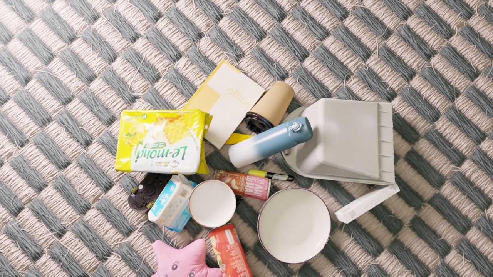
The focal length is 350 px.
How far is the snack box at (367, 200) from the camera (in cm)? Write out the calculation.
Opposite edges: (338, 219), (396, 184)
Real size across the line of sight: about 17.3 cm
Apparent size = sqrt((396 - 338)^2 + (219 - 184)^2) = 68 px
Depth = focal length * real size / apparent size = 350 * 17.3 / 68 = 89.0 cm
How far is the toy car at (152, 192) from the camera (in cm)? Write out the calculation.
Opposite edges: (162, 173), (135, 211)
Real size across the line of sight: about 12.1 cm
Apparent size = sqrt((162 - 135)^2 + (211 - 173)^2) = 47 px
Depth = focal length * real size / apparent size = 350 * 12.1 / 47 = 90.1 cm
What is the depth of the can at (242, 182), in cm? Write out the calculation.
Opposite edges: (213, 178), (270, 188)
Real size across the line of sight: about 14.9 cm
Apparent size = sqrt((270 - 213)^2 + (188 - 178)^2) = 58 px
Depth = focal length * real size / apparent size = 350 * 14.9 / 58 = 89.9 cm
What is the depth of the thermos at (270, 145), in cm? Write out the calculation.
Opposite edges: (229, 159), (311, 125)
Real size across the line of sight: about 21.7 cm
Apparent size = sqrt((311 - 229)^2 + (159 - 125)^2) = 89 px
Depth = focal length * real size / apparent size = 350 * 21.7 / 89 = 85.3 cm
